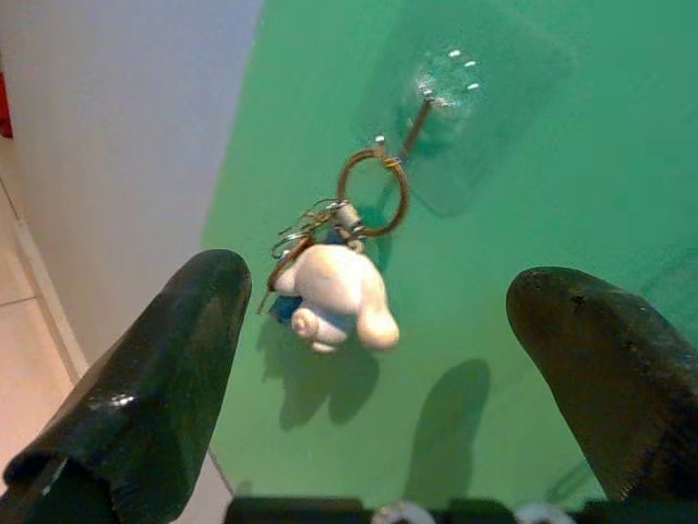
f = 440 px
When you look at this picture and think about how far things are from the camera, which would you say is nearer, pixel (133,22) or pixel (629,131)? Going with pixel (629,131).
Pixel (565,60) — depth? I'd say 108 millimetres.
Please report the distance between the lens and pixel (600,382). Around 72 millimetres.
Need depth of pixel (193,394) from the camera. Depth: 66 millimetres.
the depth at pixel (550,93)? Pixel (550,93) sits about 112 millimetres away.
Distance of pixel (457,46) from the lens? Approximately 126 millimetres.
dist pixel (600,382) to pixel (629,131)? About 65 millimetres, straight-line.
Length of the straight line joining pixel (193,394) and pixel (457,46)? About 118 millimetres, straight-line.
